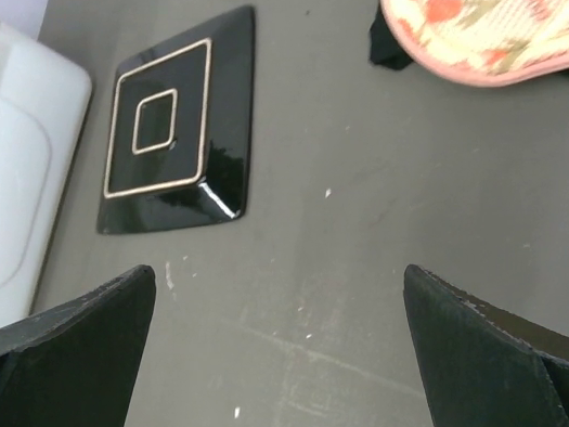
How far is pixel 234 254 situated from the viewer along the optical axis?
1.197 feet

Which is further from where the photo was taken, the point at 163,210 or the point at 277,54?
the point at 163,210

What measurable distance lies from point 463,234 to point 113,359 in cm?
21.9

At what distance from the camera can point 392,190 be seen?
0.295m

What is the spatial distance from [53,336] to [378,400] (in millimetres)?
238

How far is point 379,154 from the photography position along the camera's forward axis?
30.5 centimetres

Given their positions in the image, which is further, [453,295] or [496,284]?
[496,284]

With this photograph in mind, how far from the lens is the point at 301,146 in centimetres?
34.5

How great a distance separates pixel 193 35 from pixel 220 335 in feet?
1.000

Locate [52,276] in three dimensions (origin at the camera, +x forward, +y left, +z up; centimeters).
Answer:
(52.3, 28.6, -7.8)

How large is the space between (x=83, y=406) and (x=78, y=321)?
0.80 inches

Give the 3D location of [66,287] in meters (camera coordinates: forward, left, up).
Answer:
(0.500, 0.257, -0.088)

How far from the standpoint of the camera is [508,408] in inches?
3.10

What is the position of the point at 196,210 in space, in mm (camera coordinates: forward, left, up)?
(384, 79, 2)

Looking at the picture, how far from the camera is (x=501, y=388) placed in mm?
81

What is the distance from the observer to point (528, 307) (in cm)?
23.6

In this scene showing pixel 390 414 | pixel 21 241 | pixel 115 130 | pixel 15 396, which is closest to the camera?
pixel 15 396

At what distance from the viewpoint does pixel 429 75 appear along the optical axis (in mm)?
295

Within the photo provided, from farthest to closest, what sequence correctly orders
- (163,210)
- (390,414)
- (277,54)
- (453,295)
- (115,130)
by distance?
1. (115,130)
2. (163,210)
3. (277,54)
4. (390,414)
5. (453,295)

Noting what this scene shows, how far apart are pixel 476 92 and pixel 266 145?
0.170 meters

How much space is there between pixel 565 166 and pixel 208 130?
0.907 ft

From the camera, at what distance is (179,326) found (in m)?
0.386

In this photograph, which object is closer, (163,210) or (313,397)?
(313,397)
